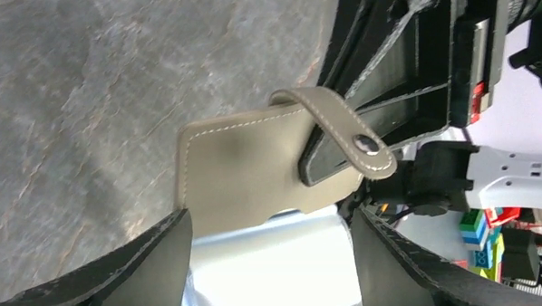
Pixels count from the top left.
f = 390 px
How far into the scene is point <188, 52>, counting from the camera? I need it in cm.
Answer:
It's roughly 36.5 centimetres from the lens.
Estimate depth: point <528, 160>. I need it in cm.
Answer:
About 41.8 centimetres from the camera.
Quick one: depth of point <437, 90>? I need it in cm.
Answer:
The depth is 18.6 centimetres.
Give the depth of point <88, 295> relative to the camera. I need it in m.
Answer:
That's 0.070 metres.
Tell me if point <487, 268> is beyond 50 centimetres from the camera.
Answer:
yes
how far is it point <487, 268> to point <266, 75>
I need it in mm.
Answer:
Close to 737 millimetres.
